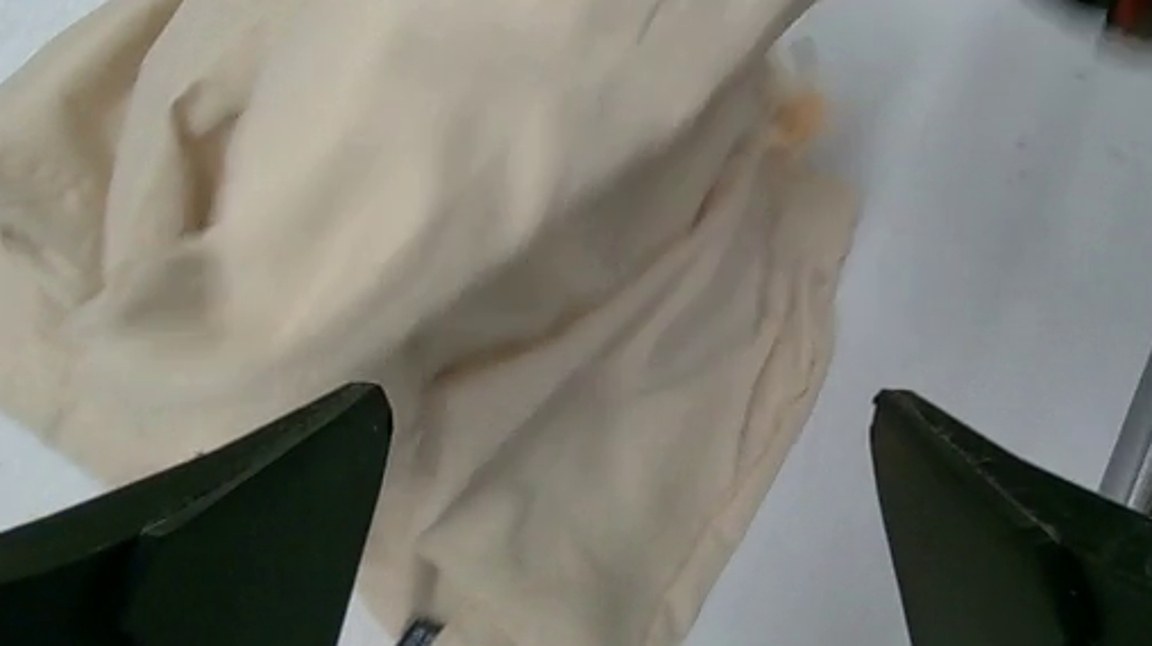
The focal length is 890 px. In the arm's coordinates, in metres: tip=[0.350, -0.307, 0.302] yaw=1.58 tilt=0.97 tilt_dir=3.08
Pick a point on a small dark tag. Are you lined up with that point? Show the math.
Small dark tag: pixel (418, 642)
Spot straight below the gripper: (590, 392)
Offset right in the image: about -0.081 m
Offset up in the image: about -0.118 m
Image right, in the arm's axes = (cos(yaw), sin(yaw)) = (cos(1.58), sin(1.58)) = (-0.009, 1.000)
Image up, in the arm's axes = (-sin(yaw), cos(yaw)) = (-1.000, -0.009)
Move = offset right * image right + offset up * image up = -0.081 * (-0.009, 1.000) + (-0.118) * (-1.000, -0.009) = (0.119, -0.080) m
Target = tip + move = (0.350, -0.307) + (0.119, -0.080) = (0.469, -0.387) m
Distance to move = sqrt(0.119^2 + (-0.080)^2) = 0.143 m
Lined up (within 0.02 m)? 0.143 >= 0.02, so no
